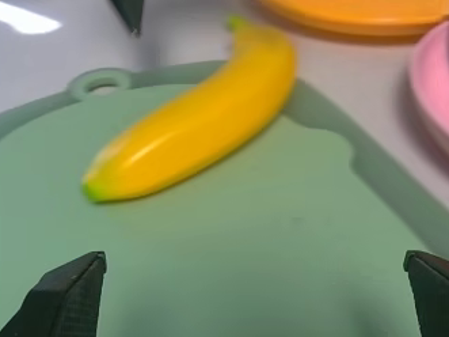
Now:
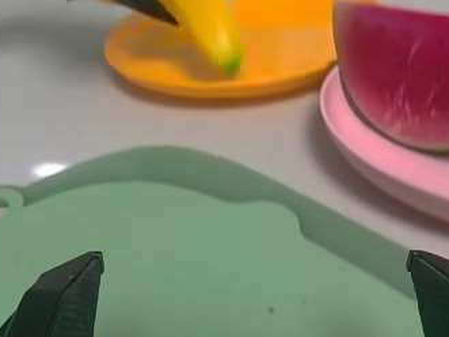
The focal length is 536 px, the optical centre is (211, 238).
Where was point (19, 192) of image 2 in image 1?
[130, 77]
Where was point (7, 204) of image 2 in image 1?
[117, 85]
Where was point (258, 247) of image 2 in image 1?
[309, 169]
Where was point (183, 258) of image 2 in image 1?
[242, 162]
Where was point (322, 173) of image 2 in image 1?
[396, 119]
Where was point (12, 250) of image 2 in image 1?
[109, 123]
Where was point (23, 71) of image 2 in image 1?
out of view
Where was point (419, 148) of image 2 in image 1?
out of view
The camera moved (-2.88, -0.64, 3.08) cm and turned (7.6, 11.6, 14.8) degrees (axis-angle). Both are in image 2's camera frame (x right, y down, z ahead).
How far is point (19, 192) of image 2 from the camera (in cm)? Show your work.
Match in image 1: (130, 77)
Lens distortion: small
Without the rotation = (130, 77) rotated by (-7.6, -11.6, -14.8) degrees = (-12, 185)
Disparity in x = -12 - 19 = -31 px
Pixels from centre = -12 - 211 = -223 px
Depth = (focal length × move right - pixels from centre × move ahead) / disparity = (536 × (-2.88) - (-223) × 3.08) / (-31) = (-1543.68 - (-686.84)) / (-31) = -856.84 / (-31) = 27.6 cm
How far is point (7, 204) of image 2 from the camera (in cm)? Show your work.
Match in image 1: (117, 85)
Lens distortion: small
Without the rotation = (117, 85) rotated by (-7.6, -11.6, -14.8) degrees = (-25, 196)
Disparity in x = -25 - 7 = -32 px
Pixels from centre = -25 - 211 = -236 px
Depth = (focal length × move right - pixels from centre × move ahead) / disparity = (536 × (-2.88) - (-236) × 3.08) / (-32) = (-1543.68 - (-726.88)) / (-32) = -816.8 / (-32) = 25.5 cm
